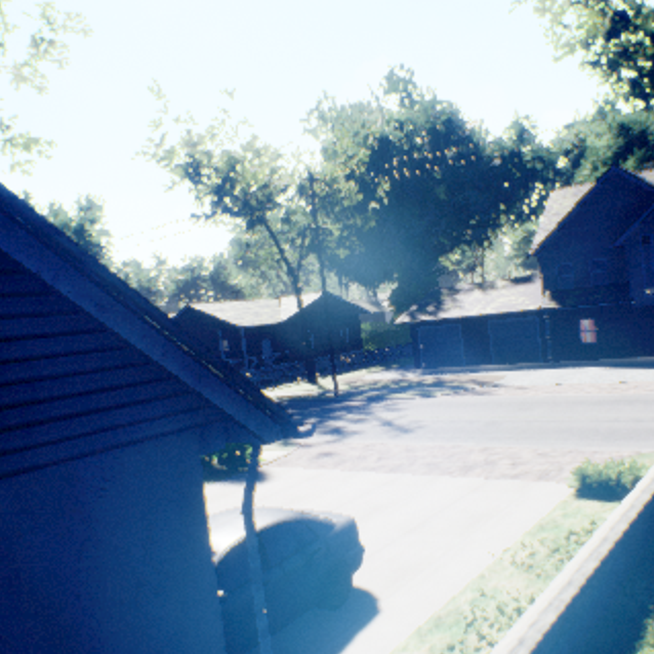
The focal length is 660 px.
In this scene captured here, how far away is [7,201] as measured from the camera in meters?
4.45

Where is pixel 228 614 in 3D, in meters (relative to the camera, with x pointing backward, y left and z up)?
(-8.12, 1.20, -3.58)

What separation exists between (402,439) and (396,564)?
425 inches

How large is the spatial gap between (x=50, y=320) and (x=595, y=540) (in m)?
7.58

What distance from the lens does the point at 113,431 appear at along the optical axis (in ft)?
17.9

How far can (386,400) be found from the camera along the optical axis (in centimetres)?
3231

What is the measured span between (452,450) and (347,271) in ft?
179

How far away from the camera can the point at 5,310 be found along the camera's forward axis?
488cm

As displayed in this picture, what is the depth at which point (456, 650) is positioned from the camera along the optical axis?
26.5 ft

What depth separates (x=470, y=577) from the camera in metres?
10.2

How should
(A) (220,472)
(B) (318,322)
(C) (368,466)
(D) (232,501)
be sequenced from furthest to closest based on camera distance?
(B) (318,322) → (A) (220,472) → (C) (368,466) → (D) (232,501)

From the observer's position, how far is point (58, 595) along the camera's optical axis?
496 cm

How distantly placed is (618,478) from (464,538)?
3.85 m

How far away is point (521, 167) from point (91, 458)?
71521 mm

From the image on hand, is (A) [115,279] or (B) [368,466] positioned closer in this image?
(A) [115,279]

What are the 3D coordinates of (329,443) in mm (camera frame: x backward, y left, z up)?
(-22690, -139, -4094)

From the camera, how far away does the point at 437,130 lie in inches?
2725

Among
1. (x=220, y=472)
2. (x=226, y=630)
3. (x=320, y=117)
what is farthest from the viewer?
(x=320, y=117)

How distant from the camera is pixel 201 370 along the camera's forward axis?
18.6 ft

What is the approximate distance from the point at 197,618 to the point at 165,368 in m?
2.35

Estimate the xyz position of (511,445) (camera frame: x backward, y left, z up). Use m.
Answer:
(-18.84, -5.47, -3.52)

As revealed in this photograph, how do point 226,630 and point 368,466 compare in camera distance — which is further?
point 368,466
